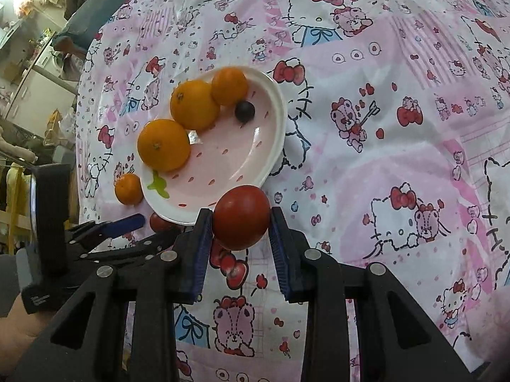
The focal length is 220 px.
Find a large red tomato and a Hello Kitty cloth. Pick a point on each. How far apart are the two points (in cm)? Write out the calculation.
Large red tomato: pixel (241, 221), depth ≈ 10.5 cm
Hello Kitty cloth: pixel (391, 136), depth ≈ 16.8 cm
Gap in the image plane ≈ 15.0 cm
Depth gap = 16.8 - 10.5 = 6.3 cm
Total distance = √(gap in the image plane² + depth gap²) = √(15.0² + 6.3²) = 16.3 cm
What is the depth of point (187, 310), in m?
0.187
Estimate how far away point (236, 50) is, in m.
0.288
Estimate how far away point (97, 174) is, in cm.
32.3
